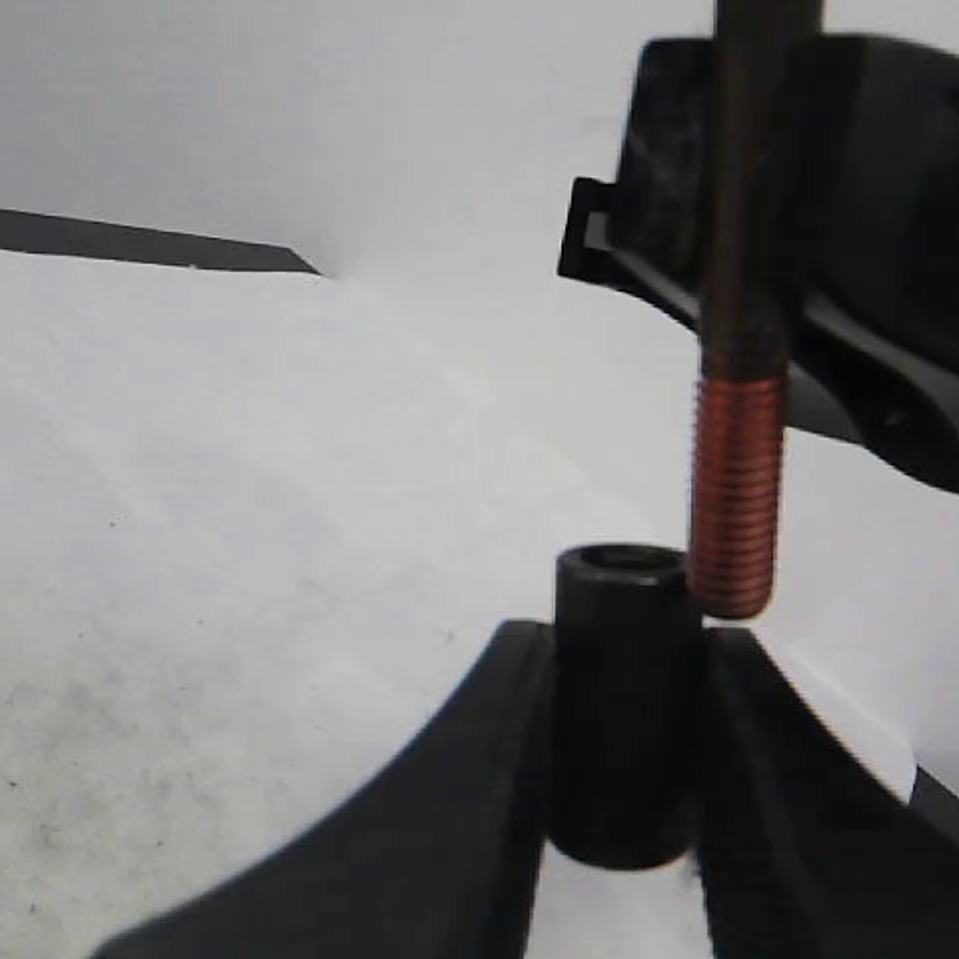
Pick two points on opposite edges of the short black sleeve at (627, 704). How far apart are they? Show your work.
True size ≈ 3.5 cm
Edge pixels: (626, 870), (629, 544)
Size in pixels = √((629 - 626)² + (870 - 544)²) = 326 px
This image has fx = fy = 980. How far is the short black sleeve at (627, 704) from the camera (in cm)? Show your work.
Depth = focal length × true size / size in pixels = 980 × 3.5 / 326 = 10.5 cm
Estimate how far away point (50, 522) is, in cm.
40.2
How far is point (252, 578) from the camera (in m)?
0.444
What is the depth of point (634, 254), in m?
0.103
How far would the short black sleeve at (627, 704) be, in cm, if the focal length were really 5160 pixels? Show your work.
Depth = focal length × true size / size in pixels = 5160 × 3.5 / 326 = 55.4 cm
